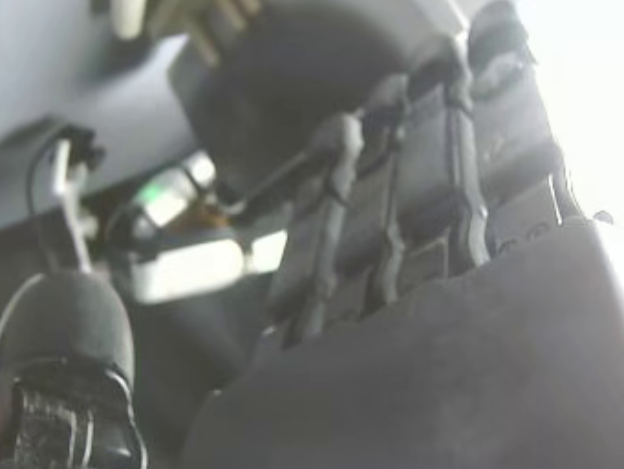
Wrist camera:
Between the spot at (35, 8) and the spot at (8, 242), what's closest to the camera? The spot at (35, 8)
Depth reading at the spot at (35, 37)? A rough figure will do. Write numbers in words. Thirty-five centimetres
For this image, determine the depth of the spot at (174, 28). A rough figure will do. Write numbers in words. Forty centimetres
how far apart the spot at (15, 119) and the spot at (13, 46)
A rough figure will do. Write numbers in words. Twelve centimetres
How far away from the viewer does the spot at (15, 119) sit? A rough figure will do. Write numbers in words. Forty-five centimetres
